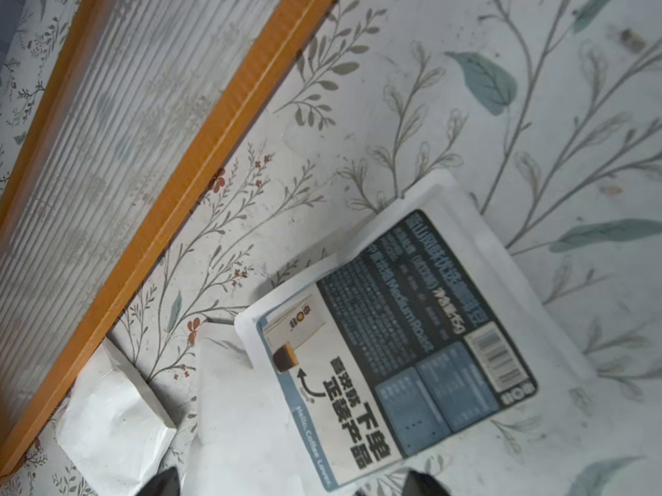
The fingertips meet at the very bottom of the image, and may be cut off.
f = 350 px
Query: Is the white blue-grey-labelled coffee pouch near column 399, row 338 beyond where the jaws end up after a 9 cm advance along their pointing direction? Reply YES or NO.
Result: NO
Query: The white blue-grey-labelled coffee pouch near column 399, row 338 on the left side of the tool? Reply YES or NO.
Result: NO
